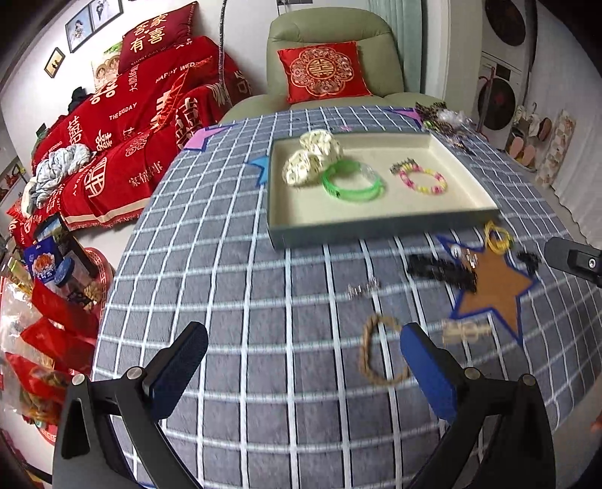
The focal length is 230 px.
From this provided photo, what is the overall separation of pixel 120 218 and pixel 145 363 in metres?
1.406

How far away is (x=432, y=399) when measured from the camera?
2.63 inches

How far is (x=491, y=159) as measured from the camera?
1.143ft

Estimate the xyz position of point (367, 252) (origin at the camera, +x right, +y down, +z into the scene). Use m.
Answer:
(0.065, -0.005, 0.231)

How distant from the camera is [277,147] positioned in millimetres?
347

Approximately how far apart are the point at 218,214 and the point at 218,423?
0.248 meters

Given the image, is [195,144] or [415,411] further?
[195,144]

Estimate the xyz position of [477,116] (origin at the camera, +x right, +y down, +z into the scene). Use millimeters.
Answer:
(1251, -1019, 1081)

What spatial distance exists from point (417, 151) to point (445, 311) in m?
0.305

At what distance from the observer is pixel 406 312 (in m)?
0.188

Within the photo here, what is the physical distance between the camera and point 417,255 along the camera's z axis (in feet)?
0.715

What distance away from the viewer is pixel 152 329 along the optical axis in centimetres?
19.9

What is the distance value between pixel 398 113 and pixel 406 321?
0.542m

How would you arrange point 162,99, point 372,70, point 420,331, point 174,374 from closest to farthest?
point 174,374
point 420,331
point 372,70
point 162,99

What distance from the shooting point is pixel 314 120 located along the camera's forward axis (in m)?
0.465

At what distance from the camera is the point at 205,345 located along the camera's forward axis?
10.2 cm

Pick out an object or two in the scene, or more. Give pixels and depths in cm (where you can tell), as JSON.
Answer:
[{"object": "braided tan bracelet", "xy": [382, 348]}, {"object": "counter", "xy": [233, 263], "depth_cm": 24.0}]

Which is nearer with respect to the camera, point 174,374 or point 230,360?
point 174,374
